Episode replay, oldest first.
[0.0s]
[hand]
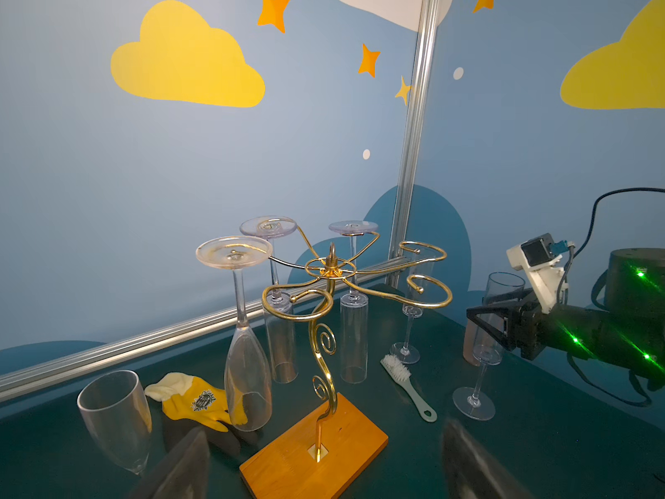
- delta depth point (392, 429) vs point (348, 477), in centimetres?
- about 9.4 cm
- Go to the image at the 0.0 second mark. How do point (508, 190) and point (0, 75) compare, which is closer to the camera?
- point (0, 75)
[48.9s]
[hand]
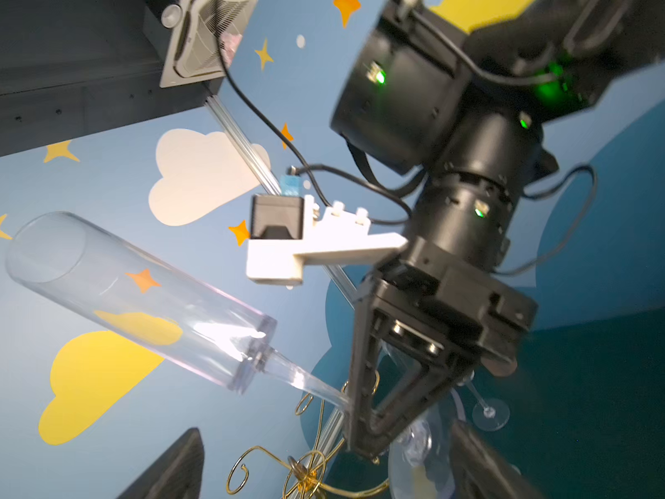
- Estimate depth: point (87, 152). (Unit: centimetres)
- about 58.4 cm
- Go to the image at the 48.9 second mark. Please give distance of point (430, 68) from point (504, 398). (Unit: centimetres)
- about 62.7 cm
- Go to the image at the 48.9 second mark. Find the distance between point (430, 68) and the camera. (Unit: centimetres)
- about 15.3 cm
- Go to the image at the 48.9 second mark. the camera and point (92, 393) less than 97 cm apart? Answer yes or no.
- yes
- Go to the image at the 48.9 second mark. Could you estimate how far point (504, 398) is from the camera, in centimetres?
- about 56.0 cm
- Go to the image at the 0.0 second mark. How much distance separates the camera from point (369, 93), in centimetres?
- about 75.0 cm
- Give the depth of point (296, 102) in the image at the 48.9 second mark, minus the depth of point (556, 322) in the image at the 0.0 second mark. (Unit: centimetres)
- 38.5 cm
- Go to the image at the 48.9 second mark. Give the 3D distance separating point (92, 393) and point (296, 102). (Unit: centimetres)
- about 71.7 cm
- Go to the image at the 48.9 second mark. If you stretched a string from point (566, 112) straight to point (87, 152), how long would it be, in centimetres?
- about 77.0 cm
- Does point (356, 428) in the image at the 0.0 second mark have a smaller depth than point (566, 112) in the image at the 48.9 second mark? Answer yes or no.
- no
